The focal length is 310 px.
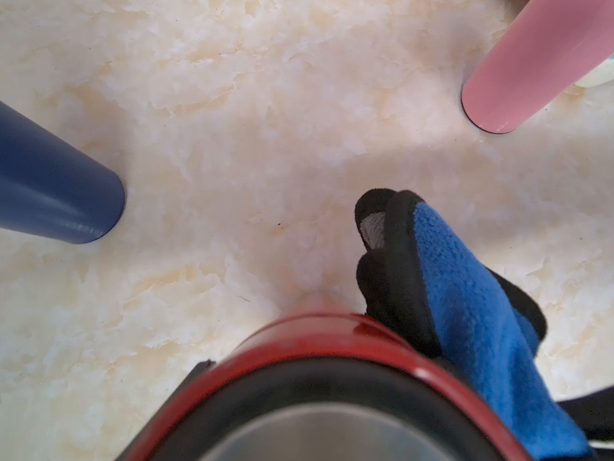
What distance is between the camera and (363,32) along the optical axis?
299mm

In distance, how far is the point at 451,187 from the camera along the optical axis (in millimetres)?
274

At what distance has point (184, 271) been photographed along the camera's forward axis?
26.0 cm

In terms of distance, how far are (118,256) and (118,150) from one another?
88 mm

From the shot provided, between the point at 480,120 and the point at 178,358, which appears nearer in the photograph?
the point at 178,358

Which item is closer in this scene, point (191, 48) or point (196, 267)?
point (196, 267)

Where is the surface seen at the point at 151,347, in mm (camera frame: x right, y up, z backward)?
(-118, -83, -250)

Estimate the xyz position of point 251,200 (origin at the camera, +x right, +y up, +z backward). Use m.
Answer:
(-0.047, 0.025, -0.270)

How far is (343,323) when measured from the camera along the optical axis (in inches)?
3.19

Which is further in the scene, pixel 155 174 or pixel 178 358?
pixel 155 174

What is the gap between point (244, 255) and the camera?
26.3cm

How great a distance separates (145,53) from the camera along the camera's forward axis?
0.955ft

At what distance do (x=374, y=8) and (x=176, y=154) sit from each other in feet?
0.789

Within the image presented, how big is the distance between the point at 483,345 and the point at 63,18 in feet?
1.373

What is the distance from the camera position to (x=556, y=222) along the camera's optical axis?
27.1 cm

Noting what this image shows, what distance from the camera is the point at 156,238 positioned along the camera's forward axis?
264 millimetres

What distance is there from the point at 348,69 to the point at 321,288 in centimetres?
19.6

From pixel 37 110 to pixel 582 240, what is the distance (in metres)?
0.500

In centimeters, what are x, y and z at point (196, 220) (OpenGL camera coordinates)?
(-9.2, 0.9, -26.7)

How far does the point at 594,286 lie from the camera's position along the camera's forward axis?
0.862 feet

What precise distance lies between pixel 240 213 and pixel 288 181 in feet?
0.161
